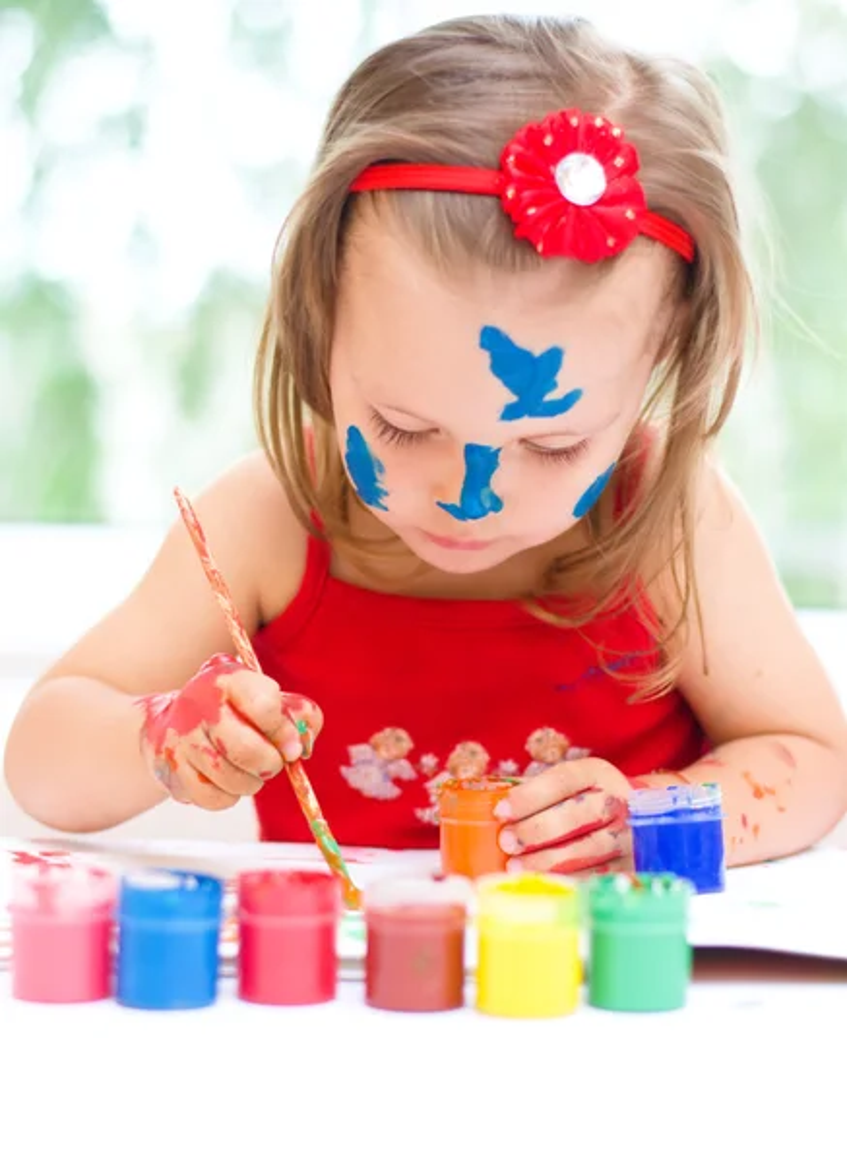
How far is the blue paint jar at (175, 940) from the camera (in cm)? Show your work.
Opposite edges: (167, 871), (167, 1010)
Physical span ~ 4.0 cm
Span in the image = 1010 - 871 = 139 px
Focal length ~ 3230 px
Distance = focal length * physical span / span in the image = 3230 * 4.0 / 139 = 92.9 cm
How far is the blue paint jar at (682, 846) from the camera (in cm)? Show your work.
Opposite edges: (695, 785), (695, 893)
Physical span ~ 3.6 cm
Span in the image = 893 - 785 = 108 px
Distance = focal length * physical span / span in the image = 3230 * 3.6 / 108 = 107.7 cm
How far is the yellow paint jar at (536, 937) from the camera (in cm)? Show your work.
Opposite edges: (529, 873), (529, 1018)
Physical span ~ 4.2 cm
Span in the image = 1018 - 873 = 145 px
Distance = focal length * physical span / span in the image = 3230 * 4.2 / 145 = 93.6 cm
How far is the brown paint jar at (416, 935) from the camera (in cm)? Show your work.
Opposite edges: (416, 874), (416, 1012)
Physical span ~ 4.0 cm
Span in the image = 1012 - 874 = 138 px
Distance = focal length * physical span / span in the image = 3230 * 4.0 / 138 = 93.6 cm
